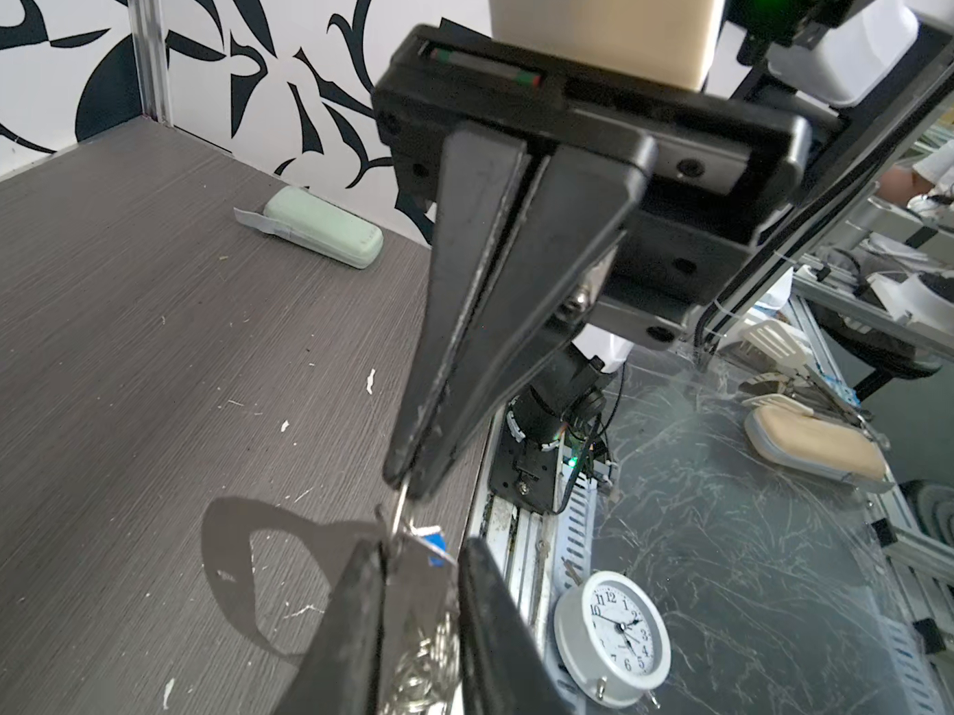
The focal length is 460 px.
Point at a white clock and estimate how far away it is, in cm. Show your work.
Location: (616, 639)
Opposite edges: (567, 669), (656, 610)
Span in pixels = √((656 - 567)² + (669 - 610)²) = 107 px
True span ≈ 9.2 cm
Distance = focal length × true span / span in pixels = 460 × 9.2 / 107 = 39.6 cm
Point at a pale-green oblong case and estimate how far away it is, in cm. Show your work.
Location: (324, 234)
Opposite edges: (266, 204), (381, 248)
Span in pixels = √((381 - 266)² + (248 - 204)²) = 123 px
True span ≈ 17.8 cm
Distance = focal length × true span / span in pixels = 460 × 17.8 / 123 = 66.6 cm
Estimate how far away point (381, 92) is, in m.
0.117
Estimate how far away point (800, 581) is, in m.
0.509
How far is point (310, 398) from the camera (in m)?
0.512
